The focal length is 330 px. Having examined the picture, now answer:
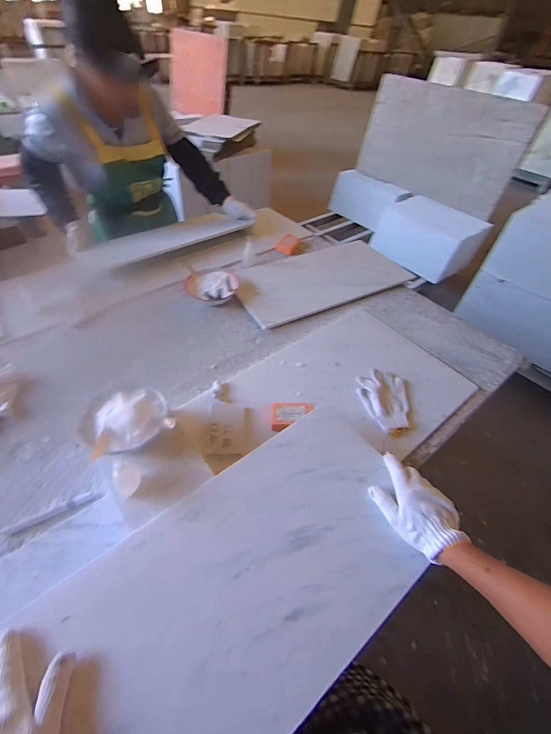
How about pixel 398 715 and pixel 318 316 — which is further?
pixel 318 316

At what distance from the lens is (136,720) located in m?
0.371

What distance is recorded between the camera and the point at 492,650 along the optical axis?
41.99 inches

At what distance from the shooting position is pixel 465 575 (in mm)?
436

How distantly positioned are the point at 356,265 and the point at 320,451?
32.18 inches

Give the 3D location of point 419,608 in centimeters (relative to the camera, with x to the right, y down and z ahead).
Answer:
(51.7, 86.7, 119.7)

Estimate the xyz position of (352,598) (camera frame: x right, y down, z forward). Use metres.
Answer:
(0.106, 0.318, 0.458)

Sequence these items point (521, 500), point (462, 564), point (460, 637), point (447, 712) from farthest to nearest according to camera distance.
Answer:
point (521, 500) → point (460, 637) → point (447, 712) → point (462, 564)

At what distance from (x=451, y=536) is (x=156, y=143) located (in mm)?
1359

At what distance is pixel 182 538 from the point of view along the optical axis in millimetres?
498

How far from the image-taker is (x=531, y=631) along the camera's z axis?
37.0 cm

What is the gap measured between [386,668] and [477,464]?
90.7cm

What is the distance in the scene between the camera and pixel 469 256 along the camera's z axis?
2472 millimetres

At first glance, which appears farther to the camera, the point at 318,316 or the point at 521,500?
the point at 521,500

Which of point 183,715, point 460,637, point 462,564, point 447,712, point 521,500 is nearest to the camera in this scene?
point 183,715

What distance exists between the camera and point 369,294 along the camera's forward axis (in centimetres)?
106.6

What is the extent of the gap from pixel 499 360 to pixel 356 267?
21.27 inches

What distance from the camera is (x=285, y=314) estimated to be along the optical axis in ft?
3.303

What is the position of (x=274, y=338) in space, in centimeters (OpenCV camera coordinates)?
(-0.2, -8.0, 94.6)

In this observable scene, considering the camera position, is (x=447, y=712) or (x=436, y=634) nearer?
(x=447, y=712)

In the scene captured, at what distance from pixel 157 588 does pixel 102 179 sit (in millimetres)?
1248

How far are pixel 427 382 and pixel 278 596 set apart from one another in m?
0.609

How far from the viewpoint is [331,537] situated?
51.5 cm
